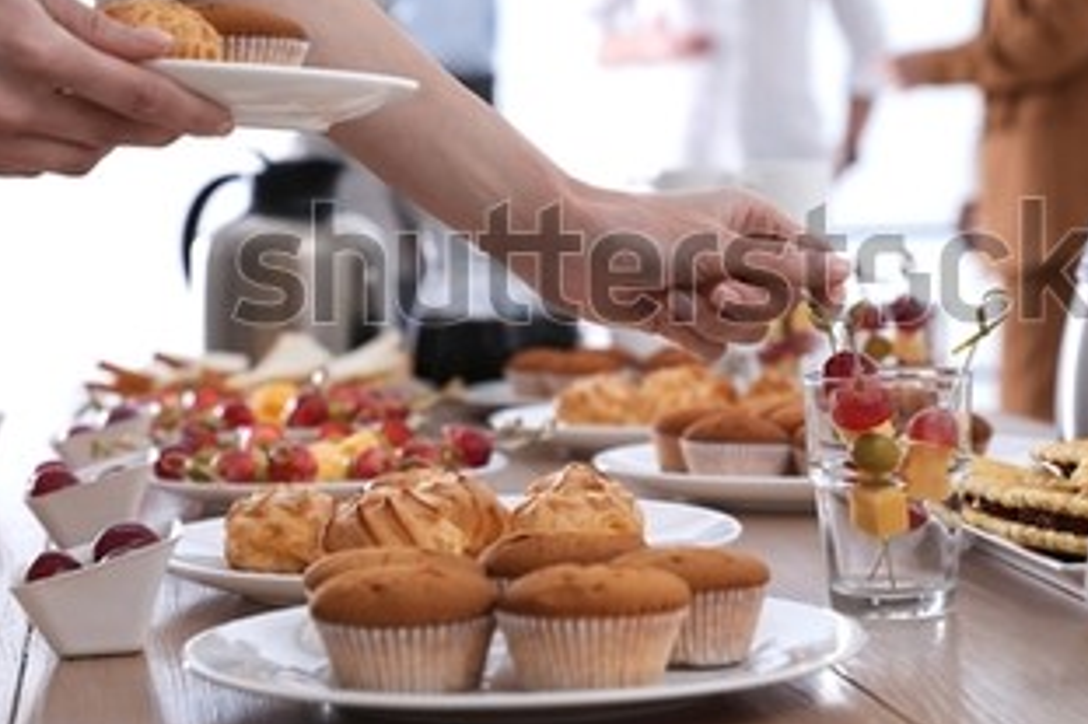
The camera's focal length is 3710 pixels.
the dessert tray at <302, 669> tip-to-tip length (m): 0.26
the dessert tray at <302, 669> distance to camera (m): 1.44
